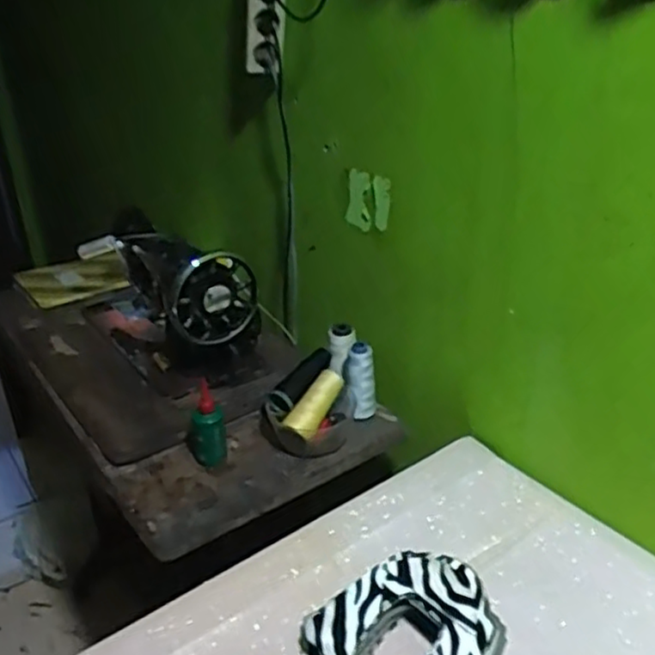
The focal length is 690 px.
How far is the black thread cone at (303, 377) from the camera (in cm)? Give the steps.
Edges: (325, 348), (273, 410)
True size ≈ 11.4 cm
Apparent size = sqrt((325 - 273)^2 + (410 - 348)^2) = 81 px
Depth = focal length * true size / apparent size = 690 * 11.4 / 81 = 97.1 cm
